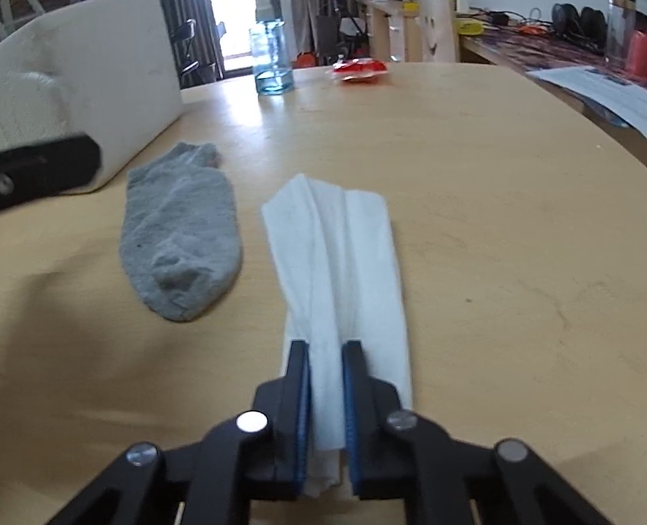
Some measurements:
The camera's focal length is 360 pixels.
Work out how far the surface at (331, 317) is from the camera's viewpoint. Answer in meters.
0.13 meters
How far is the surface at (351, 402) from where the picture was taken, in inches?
3 inches
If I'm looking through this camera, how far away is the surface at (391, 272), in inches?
6 inches
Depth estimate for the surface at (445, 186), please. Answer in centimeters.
21 centimeters
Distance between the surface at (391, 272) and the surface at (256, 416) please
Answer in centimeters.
9 centimeters
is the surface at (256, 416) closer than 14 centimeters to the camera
Yes
